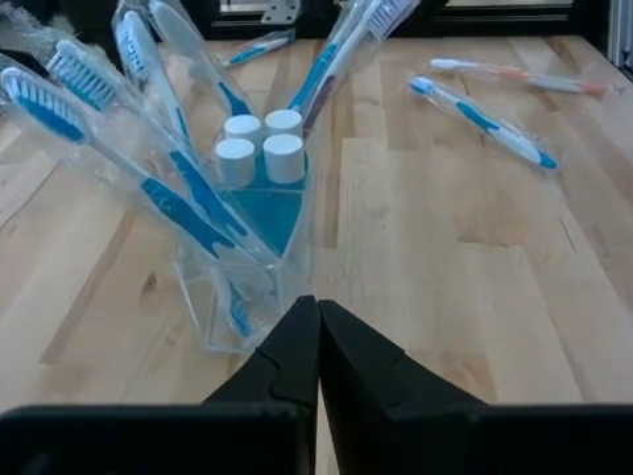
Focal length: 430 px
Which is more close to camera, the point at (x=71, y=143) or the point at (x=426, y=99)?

the point at (x=71, y=143)

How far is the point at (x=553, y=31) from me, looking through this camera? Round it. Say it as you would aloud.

sixty-two centimetres

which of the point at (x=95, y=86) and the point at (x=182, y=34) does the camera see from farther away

the point at (x=182, y=34)

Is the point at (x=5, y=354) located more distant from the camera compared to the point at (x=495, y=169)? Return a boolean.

false

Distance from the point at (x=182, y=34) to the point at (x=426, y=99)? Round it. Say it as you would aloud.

thirty-three centimetres

